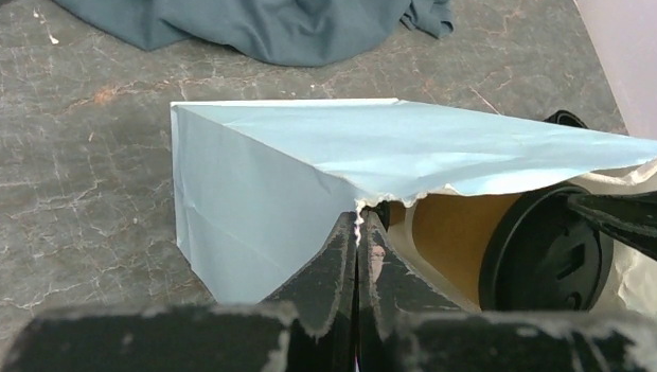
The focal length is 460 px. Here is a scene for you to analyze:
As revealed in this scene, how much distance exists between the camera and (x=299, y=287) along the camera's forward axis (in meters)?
0.09

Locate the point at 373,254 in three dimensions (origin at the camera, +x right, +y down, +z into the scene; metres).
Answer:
(0.010, 0.016, 0.105)

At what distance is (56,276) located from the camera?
1.045 feet

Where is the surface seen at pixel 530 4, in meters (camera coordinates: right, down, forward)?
(0.360, -0.323, 0.775)

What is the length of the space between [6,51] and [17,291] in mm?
177

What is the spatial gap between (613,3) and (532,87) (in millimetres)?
362

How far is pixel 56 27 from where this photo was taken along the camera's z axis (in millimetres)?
373

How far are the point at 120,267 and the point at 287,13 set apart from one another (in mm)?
290

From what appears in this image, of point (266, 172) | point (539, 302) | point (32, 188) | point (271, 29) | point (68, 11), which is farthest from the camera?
point (271, 29)

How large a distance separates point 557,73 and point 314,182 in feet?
2.37

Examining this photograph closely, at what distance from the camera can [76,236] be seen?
1.087 feet

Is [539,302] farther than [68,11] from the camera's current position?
No

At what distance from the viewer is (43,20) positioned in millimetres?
370

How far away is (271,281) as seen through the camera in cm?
20.4

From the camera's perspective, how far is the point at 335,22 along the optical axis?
460 millimetres

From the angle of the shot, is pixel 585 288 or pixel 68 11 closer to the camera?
pixel 585 288

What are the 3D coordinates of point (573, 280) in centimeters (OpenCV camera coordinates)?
(12.5, 4.8, 22.6)

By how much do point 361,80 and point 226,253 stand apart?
0.32 m

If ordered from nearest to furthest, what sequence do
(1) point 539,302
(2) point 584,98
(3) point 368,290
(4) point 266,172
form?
(3) point 368,290 < (4) point 266,172 < (1) point 539,302 < (2) point 584,98

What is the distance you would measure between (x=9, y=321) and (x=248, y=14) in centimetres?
30.6

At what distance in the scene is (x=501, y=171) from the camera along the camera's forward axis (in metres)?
0.14

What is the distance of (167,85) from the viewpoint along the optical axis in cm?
40.1

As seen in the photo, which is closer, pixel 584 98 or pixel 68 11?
pixel 68 11
